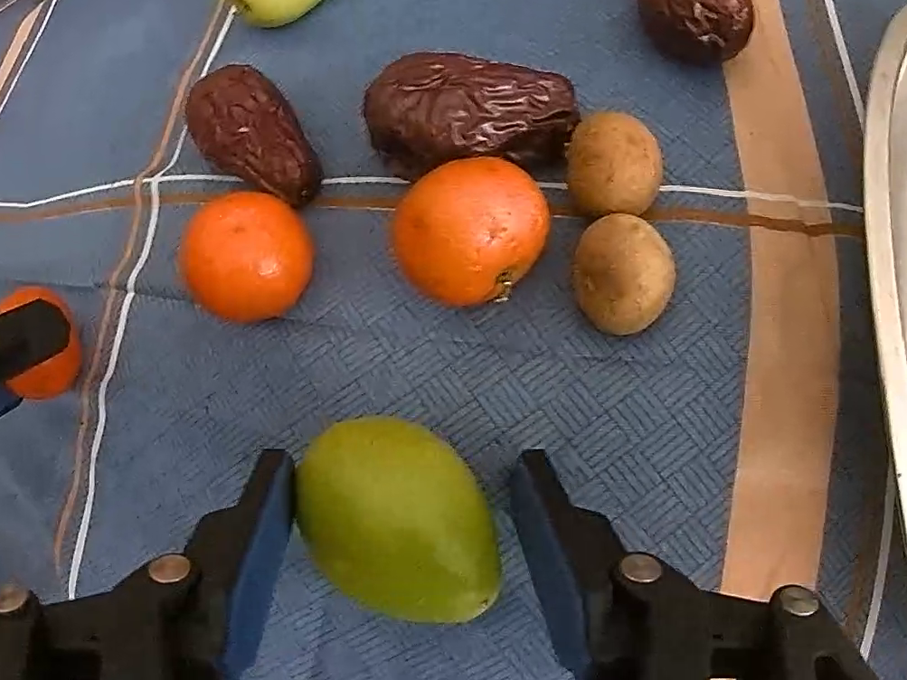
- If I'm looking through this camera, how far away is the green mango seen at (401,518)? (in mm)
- 101 millimetres
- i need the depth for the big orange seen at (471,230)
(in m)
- 0.112 metres
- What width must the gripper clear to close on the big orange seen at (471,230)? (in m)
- 0.035 metres
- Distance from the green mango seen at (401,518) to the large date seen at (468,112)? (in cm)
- 9.3 centimetres
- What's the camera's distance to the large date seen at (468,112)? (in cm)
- 12.7 centimetres
